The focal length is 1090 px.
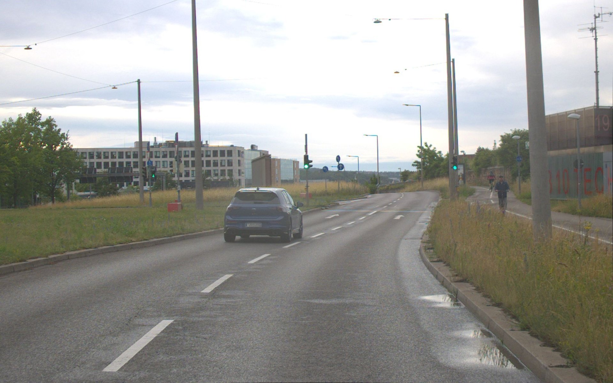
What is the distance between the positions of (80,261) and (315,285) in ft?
18.5

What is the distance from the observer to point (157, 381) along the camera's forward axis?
26.2ft

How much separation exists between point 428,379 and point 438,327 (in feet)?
8.81

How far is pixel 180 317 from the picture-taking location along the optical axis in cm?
1143

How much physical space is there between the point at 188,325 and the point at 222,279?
4.83 meters

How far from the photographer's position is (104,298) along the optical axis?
1321 cm

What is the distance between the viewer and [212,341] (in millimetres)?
9917

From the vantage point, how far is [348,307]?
12.4 m

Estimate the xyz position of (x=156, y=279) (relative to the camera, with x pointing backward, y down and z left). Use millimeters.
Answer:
(-15716, 1309, 2129)

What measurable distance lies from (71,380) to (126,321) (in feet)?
11.3

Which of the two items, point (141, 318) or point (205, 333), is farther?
point (141, 318)

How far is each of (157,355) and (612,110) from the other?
54716 mm

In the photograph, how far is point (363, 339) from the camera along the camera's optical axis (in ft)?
33.0

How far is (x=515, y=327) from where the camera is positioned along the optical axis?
1005cm

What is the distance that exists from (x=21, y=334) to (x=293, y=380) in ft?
11.1

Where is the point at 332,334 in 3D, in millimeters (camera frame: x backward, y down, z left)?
(-10371, 1385, -263)

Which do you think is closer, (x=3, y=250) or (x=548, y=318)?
(x=548, y=318)

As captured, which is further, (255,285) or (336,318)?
(255,285)

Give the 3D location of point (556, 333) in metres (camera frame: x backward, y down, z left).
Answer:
(-9.27, 1.23, -2.13)

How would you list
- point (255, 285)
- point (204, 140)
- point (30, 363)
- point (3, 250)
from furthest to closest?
point (204, 140), point (3, 250), point (255, 285), point (30, 363)

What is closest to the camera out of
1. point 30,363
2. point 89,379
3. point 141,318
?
point 89,379

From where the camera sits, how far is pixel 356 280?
51.5 feet

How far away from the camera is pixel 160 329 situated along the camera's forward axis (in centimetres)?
1067
